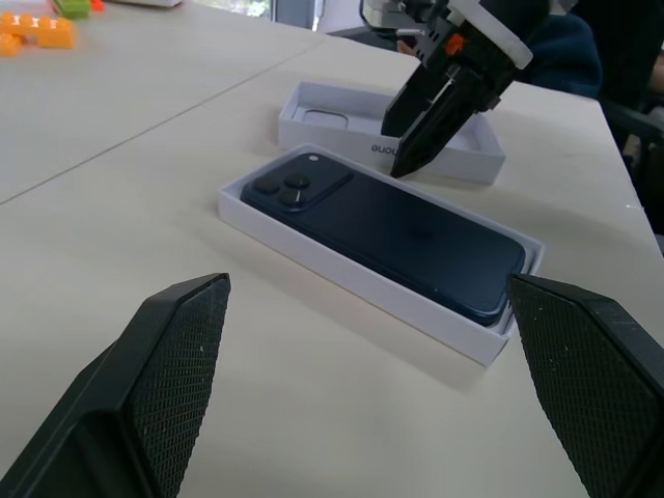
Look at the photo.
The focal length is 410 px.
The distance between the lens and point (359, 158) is 12 in.
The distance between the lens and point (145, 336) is 3 in.
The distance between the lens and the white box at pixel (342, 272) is 8 in.
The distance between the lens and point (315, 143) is 12 in.
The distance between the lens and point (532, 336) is 4 in.
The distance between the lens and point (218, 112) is 13 in.
